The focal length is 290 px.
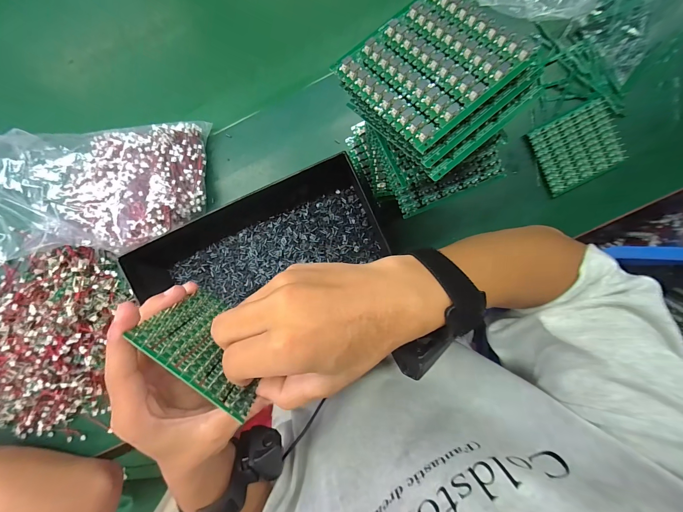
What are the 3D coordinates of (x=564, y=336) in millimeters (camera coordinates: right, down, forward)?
(172, 62, 221)

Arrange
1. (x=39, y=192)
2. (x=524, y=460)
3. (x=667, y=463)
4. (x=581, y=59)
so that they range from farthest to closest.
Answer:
1. (x=581, y=59)
2. (x=39, y=192)
3. (x=524, y=460)
4. (x=667, y=463)

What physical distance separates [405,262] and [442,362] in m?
0.222

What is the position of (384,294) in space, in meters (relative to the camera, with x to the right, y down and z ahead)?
(0.025, 0.023, 0.169)

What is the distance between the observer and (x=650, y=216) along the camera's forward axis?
0.657 meters

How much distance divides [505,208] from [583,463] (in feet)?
0.841

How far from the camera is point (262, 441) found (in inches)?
10.72

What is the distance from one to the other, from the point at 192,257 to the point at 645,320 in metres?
0.410

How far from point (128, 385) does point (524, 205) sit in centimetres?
41.3

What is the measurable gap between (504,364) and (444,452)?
0.125 meters

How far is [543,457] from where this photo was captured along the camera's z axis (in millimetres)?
204

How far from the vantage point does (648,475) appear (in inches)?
6.28

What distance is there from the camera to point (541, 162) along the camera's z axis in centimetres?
33.4

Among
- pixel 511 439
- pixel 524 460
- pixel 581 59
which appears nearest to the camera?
pixel 524 460

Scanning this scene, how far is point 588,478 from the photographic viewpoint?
0.181 metres

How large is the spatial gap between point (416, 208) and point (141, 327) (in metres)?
0.212

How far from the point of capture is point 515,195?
1.134ft

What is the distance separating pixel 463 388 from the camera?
0.302 metres

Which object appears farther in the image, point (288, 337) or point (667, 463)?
point (667, 463)

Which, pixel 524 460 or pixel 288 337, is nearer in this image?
pixel 288 337

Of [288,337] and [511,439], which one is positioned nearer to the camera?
[288,337]

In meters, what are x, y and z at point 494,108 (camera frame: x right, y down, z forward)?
(0.088, -0.085, 0.166)

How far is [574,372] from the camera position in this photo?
0.207 meters
